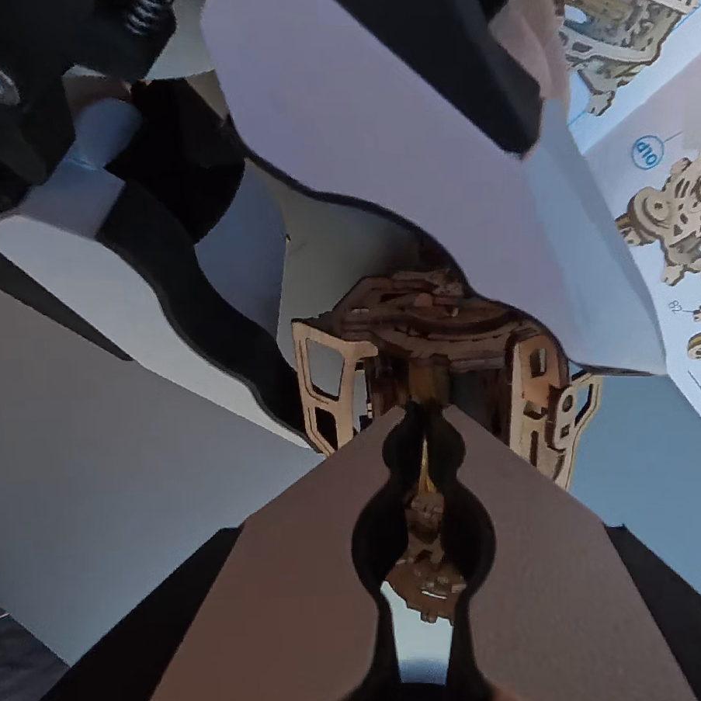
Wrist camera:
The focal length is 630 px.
Measured from the camera, the farther of the surface at (247, 679) and the surface at (53, 192) is the surface at (53, 192).
The photo places the surface at (523, 621) at a depth of seven centimetres.
Along the camera's viewing axis, the surface at (120, 217) is twelve centimetres out.
The depth at the surface at (57, 105) is eleven centimetres.
Of the surface at (33, 619) and the surface at (364, 236), the one sitting further away is the surface at (33, 619).
The vector from the surface at (57, 105) to the surface at (33, 619) has a length of twenty-nine centimetres.
The distance from the surface at (364, 236) to the surface at (120, 217) is nine centimetres.
